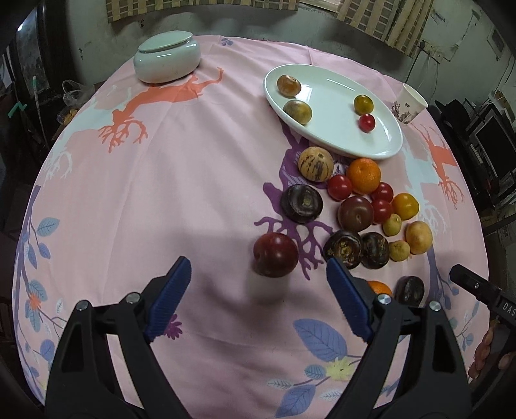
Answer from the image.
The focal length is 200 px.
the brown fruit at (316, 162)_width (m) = 0.040
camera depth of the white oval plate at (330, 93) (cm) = 32.5
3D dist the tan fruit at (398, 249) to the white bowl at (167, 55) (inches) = 17.7
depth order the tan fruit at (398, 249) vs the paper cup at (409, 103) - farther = paper cup
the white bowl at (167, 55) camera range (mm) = 245
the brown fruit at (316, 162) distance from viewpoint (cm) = 20.4
